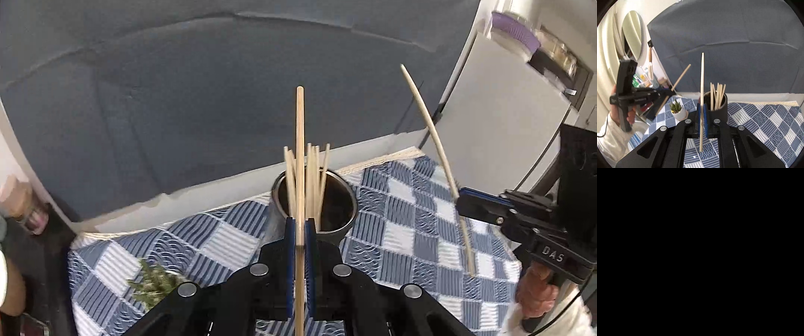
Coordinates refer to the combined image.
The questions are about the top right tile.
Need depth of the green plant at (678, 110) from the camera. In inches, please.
~15.6 in
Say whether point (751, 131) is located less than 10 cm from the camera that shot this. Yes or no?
No
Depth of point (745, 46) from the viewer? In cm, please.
~27.9 cm
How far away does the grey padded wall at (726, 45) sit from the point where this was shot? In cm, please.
~31.4 cm
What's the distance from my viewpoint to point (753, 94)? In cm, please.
~41.5 cm
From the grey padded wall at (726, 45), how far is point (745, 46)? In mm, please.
~88 mm
